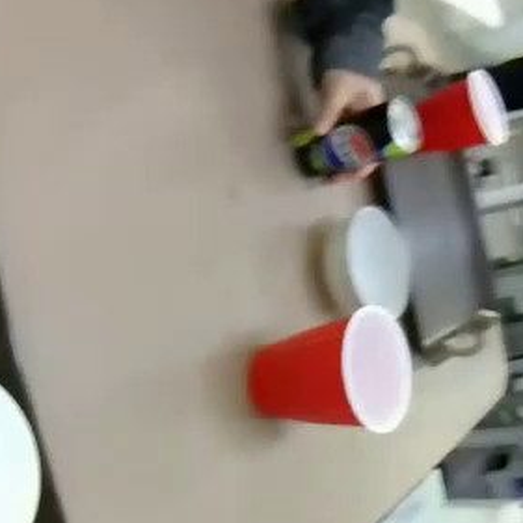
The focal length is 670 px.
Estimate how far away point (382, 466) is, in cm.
73.4
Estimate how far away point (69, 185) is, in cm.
45.9
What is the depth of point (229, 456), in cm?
55.3
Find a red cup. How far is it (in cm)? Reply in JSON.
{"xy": [345, 371], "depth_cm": 49.5}
